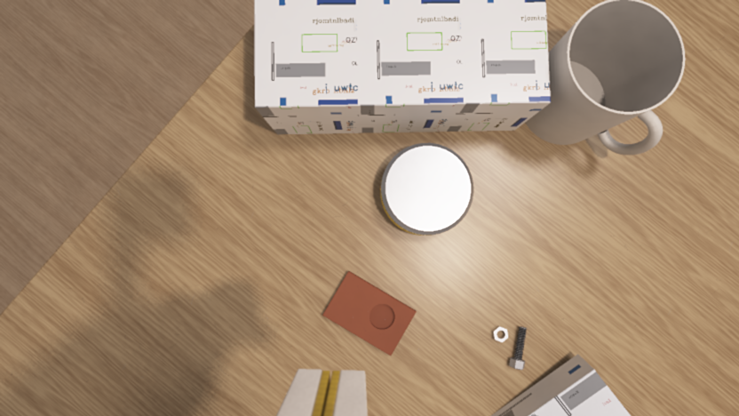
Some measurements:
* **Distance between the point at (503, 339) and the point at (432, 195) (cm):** 15.4
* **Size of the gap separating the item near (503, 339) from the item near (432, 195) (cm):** 10.5
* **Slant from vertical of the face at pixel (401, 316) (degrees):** 90
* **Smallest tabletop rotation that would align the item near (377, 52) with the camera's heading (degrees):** 88
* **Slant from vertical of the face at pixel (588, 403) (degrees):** 82
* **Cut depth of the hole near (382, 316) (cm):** 0.4
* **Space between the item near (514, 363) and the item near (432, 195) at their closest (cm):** 11.4
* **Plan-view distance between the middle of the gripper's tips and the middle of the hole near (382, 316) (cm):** 3.3
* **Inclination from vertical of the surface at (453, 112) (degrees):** 0
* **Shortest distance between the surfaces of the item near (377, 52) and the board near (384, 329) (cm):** 13.4
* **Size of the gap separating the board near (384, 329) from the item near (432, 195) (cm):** 6.0
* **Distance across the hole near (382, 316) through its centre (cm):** 2.4
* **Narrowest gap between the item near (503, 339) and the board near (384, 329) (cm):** 7.6
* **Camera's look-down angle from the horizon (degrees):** 86
